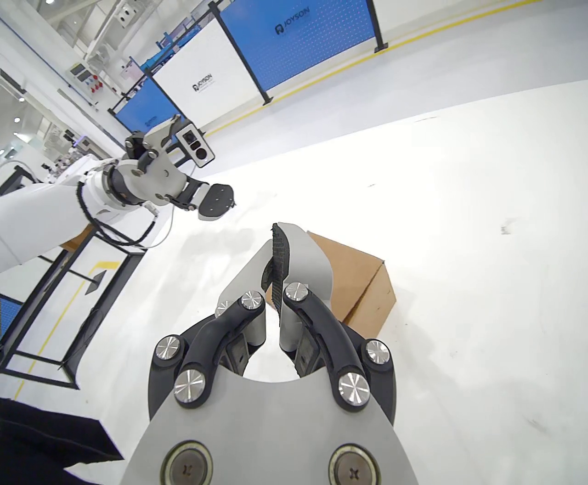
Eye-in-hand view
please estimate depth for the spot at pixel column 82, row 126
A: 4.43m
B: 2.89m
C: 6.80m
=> B
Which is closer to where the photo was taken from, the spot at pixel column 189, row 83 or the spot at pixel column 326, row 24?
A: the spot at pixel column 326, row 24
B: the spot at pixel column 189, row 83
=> A
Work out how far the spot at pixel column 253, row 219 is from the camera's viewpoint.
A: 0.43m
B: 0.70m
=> A
